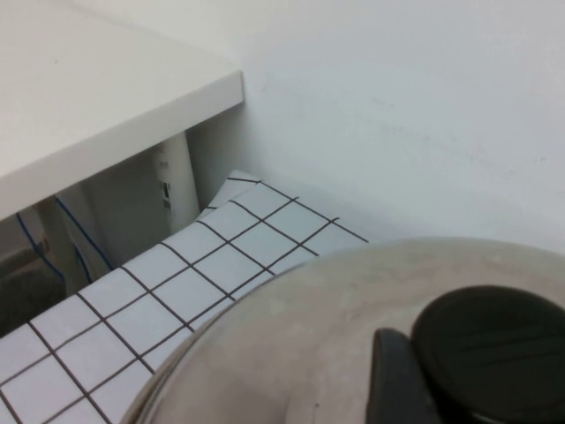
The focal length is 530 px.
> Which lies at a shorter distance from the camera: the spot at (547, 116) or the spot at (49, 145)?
The spot at (547, 116).
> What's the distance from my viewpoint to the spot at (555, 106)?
Roughly 33 centimeters.
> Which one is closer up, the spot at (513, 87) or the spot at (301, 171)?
The spot at (513, 87).
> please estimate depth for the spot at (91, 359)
Roughly 36 centimeters.
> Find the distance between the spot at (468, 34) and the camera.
Roughly 34 centimeters.
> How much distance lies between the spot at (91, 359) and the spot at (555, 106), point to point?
Roughly 34 centimeters.
